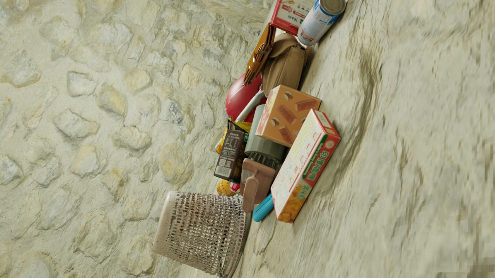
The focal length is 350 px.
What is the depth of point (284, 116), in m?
0.604
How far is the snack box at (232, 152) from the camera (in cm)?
77.8
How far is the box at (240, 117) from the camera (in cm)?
96.0
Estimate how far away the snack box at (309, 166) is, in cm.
51.9
